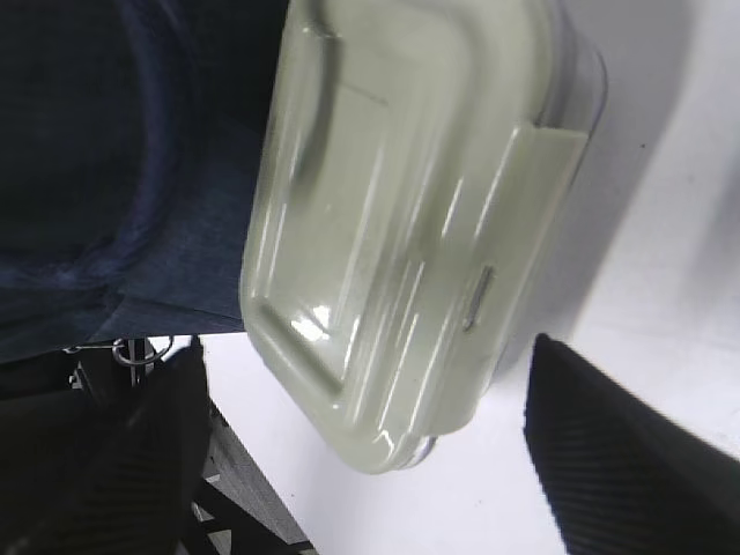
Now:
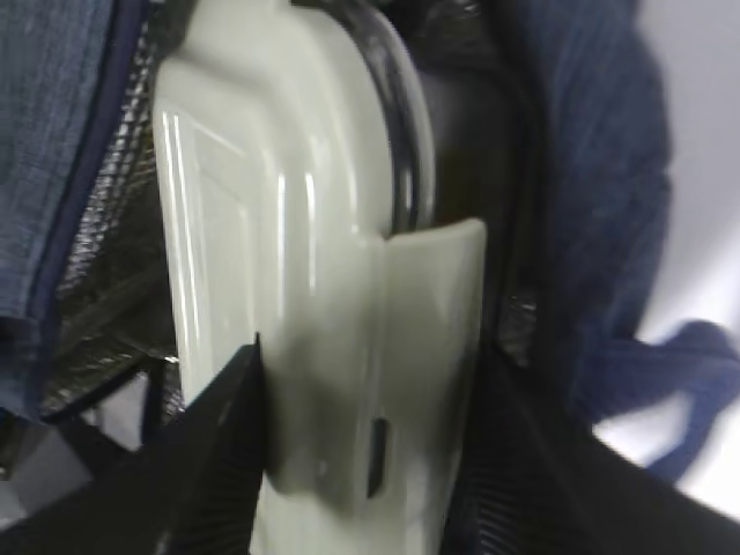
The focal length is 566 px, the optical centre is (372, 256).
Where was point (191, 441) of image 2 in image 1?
on the gripper
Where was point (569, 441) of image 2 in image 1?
on the gripper
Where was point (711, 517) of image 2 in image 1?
on the gripper
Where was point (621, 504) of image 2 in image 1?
on the gripper
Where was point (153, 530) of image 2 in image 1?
on the gripper
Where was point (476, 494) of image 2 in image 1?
on the gripper
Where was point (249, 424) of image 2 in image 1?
on the gripper
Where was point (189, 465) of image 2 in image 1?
on the gripper
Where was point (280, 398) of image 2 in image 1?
moved
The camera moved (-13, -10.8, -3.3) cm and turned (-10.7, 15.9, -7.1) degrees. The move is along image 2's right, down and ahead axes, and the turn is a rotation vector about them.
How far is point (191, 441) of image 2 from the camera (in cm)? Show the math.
Match in image 1: it moves with the camera, so can't triangulate
Depth: about 8.0 cm
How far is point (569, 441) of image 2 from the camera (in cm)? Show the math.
Match in image 1: it moves with the camera, so can't triangulate
Depth: about 8.1 cm
